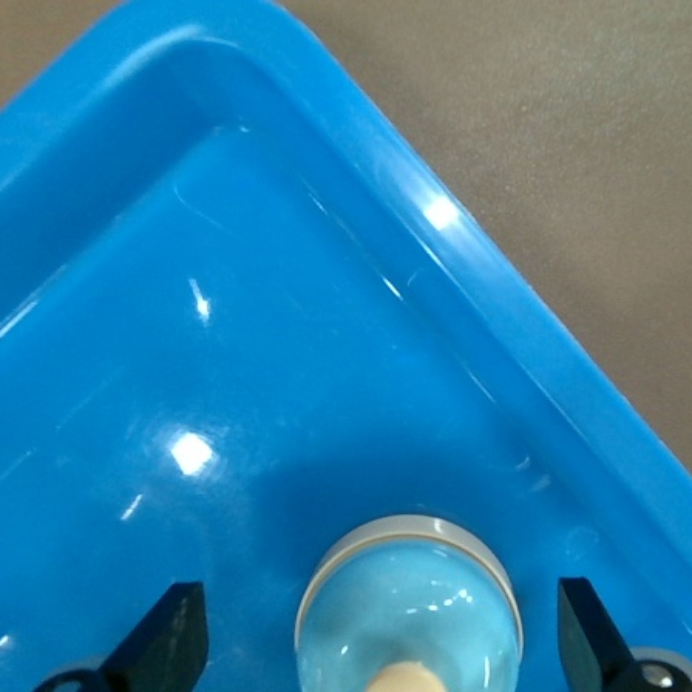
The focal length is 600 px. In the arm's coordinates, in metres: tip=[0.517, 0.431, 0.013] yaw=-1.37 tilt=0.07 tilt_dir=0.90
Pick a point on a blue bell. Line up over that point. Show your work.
Blue bell: pixel (410, 627)
Spot straight below the gripper: (382, 590)
Offset right in the picture ≈ 0.009 m
Offset up in the picture ≈ -0.001 m
Picture right, in the arm's axes = (cos(yaw), sin(yaw)) = (cos(-1.37), sin(-1.37)) = (0.199, -0.980)
Picture up, in the arm's axes = (-sin(yaw), cos(yaw)) = (0.980, 0.199)
Move = offset right × picture right + offset up × picture up = 0.009 × (0.199, -0.980) + (-0.001) × (0.980, 0.199) = (0.001, -0.009) m
Target = tip + move = (0.517, 0.431) + (0.001, -0.009) = (0.518, 0.422) m
Distance to move = √(0.001² + (-0.009)²) = 0.009 m
Lined up to begin with (within 0.02 m)? 0.009 < 0.02, so yes
